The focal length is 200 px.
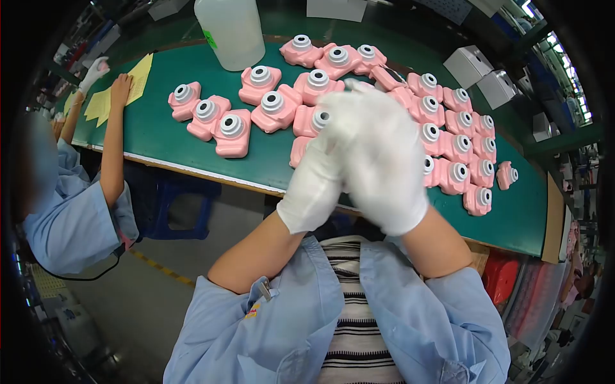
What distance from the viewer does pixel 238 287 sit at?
0.829ft

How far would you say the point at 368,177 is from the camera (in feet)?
0.490

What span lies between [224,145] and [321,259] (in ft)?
0.745

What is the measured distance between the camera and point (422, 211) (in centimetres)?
17.7

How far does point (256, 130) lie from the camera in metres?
0.298

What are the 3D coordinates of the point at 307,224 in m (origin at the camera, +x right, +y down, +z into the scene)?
(-0.004, 0.025, 0.211)

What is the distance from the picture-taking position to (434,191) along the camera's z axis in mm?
307

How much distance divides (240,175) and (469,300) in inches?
15.38

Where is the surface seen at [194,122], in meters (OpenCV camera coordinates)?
(-0.198, -0.135, 0.273)

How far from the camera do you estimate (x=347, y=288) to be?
22.8 centimetres

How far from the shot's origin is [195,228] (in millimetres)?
865

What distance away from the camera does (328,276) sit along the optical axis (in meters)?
0.246

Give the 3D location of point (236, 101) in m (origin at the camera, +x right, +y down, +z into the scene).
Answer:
(-0.131, -0.175, 0.296)

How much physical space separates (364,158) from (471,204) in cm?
31.1

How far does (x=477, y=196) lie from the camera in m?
0.281
